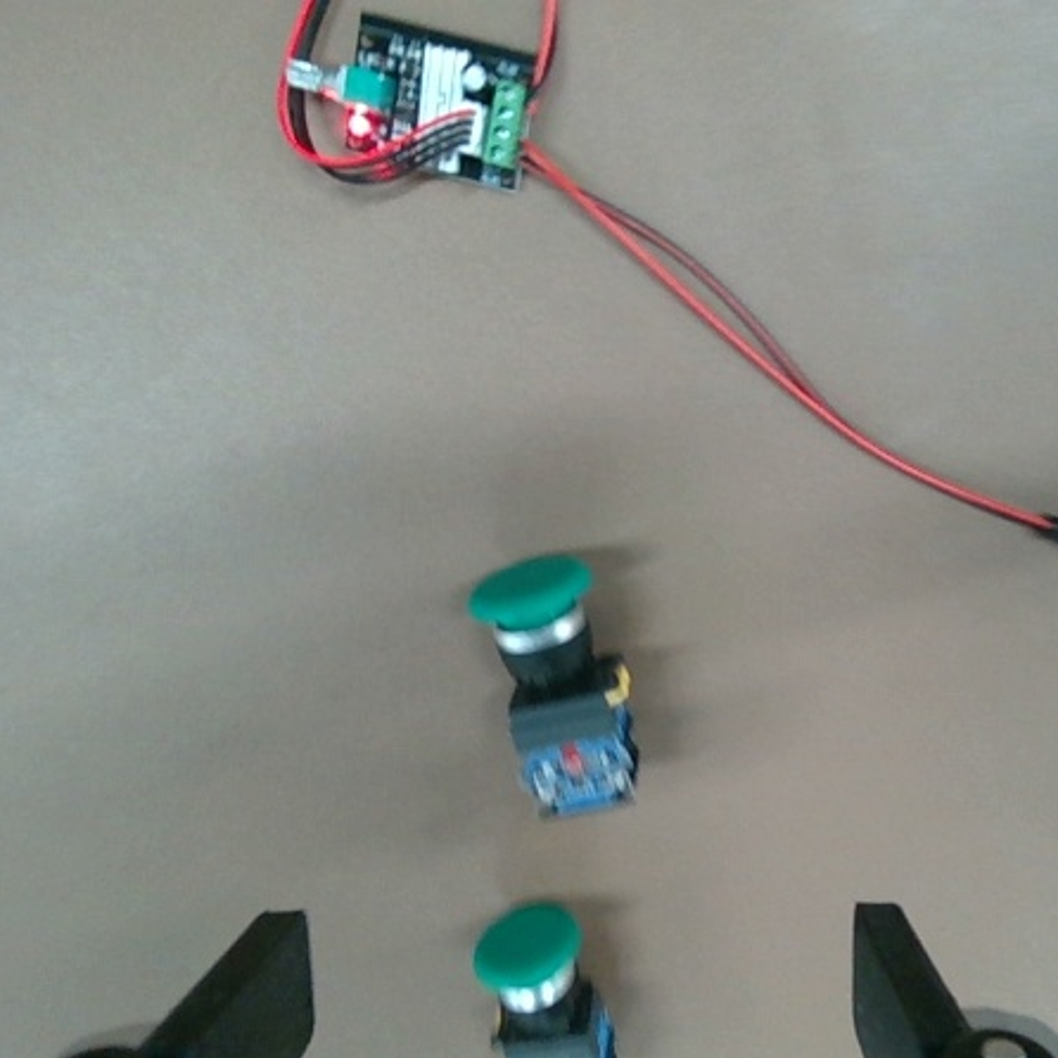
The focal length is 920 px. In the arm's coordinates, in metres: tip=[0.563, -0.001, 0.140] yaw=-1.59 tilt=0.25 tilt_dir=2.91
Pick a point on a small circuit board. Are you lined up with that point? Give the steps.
Small circuit board: at (440, 72)
Going straight down, the gripper lands at: (637, 623)
Gap right in the image ≈ -0.049 m
Gap up in the image ≈ 0.162 m
Image right, in the arm's axes = (cos(yaw), sin(yaw)) = (cos(-1.59), sin(-1.59)) = (-0.019, -1.000)
Image up, in the arm's axes = (-sin(yaw), cos(yaw)) = (1.000, -0.019)
Move = gap right * image right + gap up * image up = -0.049 * (-0.019, -1.000) + 0.162 * (1.000, -0.019) = (0.163, 0.046) m
Goal = tip + move = (0.563, -0.001) + (0.163, 0.046) = (0.726, 0.045) m
Distance to move = sqrt(0.163^2 + 0.046^2) = 0.169 m
Lined up (within 0.02 m)? 0.169 >= 0.02, so no
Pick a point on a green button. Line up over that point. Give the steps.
Green button: at (534, 591)
Going straight down, the gripper lands at: (637, 623)
Gap right in the image ≈ -0.028 m
Gap up in the image ≈ 0.020 m
Image right, in the arm's axes = (cos(yaw), sin(yaw)) = (cos(-1.59), sin(-1.59)) = (-0.019, -1.000)
Image up, in the arm's axes = (-sin(yaw), cos(yaw)) = (1.000, -0.019)
Move = gap right * image right + gap up * image up = -0.028 * (-0.019, -1.000) + 0.020 * (1.000, -0.019) = (0.021, 0.028) m
Goal = tip + move = (0.563, -0.001) + (0.021, 0.028) = (0.584, 0.027) m
Distance to move = sqrt(0.021^2 + 0.028^2) = 0.035 m
Lined up before moving (within 0.02 m)? 0.035 >= 0.02, so no
